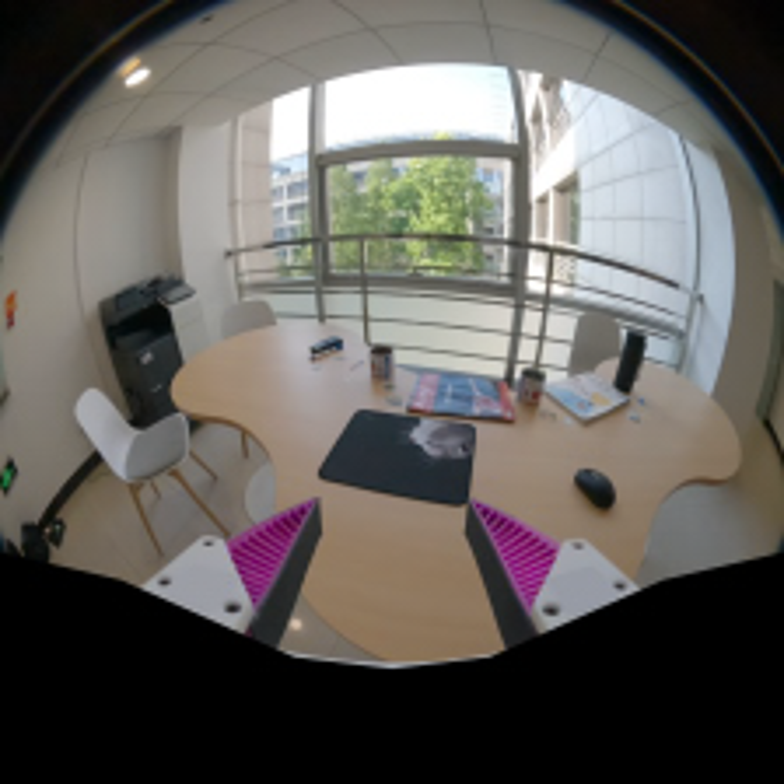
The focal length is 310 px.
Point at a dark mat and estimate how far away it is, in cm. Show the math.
Pixel: (397, 456)
Opposite edges: (338, 444), (469, 466)
Size in pixels = sqrt((469 - 338)^2 + (466 - 444)^2) = 133 px
True size ≈ 28.5 cm
Distance = focal length * true size / size in pixels = 310 * 28.5 / 133 = 66.4 cm
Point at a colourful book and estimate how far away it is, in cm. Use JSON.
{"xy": [460, 397], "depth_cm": 82.6}
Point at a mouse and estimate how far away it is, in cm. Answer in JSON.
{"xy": [596, 488], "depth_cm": 47.5}
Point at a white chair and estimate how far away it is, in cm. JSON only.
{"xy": [141, 446], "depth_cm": 104.6}
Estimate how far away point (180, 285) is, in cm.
162.3
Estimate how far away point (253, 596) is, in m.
0.072
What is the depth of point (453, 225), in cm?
187.3
